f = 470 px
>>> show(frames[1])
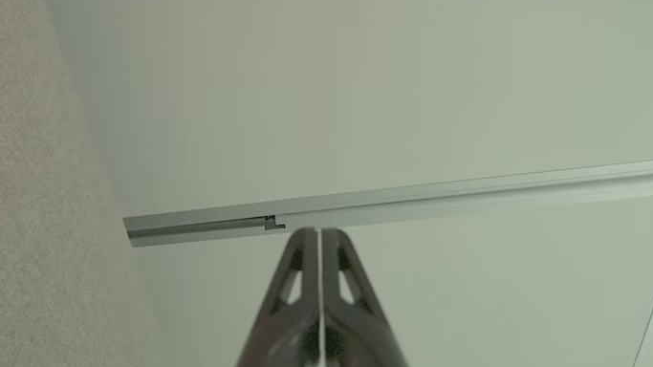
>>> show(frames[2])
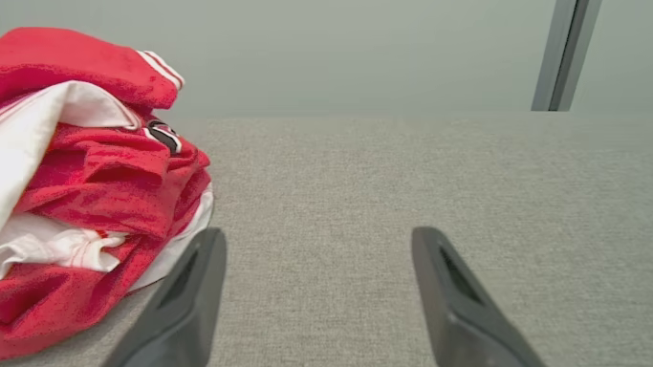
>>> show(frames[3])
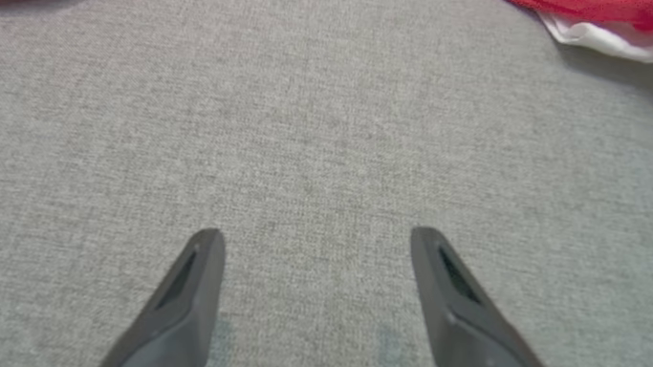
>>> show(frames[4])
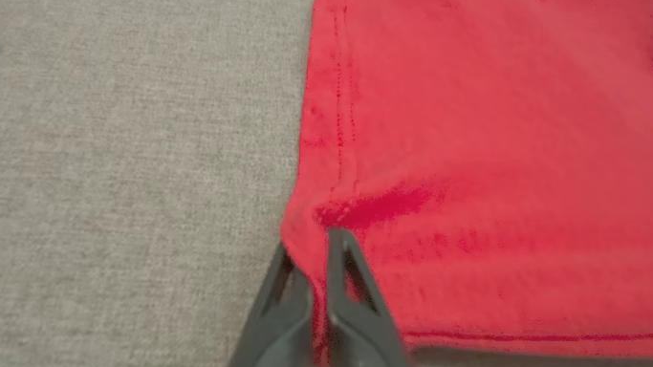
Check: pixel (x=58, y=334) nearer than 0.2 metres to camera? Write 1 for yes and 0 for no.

1

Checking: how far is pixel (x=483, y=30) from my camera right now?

about 0.206 metres

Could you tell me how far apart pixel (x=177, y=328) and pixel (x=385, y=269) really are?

about 0.050 metres

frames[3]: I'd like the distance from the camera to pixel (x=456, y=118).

about 0.179 metres

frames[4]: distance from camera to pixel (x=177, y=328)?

about 0.102 metres

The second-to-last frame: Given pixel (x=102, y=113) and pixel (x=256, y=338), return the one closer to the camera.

pixel (x=256, y=338)

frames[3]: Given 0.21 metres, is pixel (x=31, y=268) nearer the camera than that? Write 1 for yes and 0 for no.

1

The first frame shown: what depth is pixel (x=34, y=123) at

about 0.294 metres

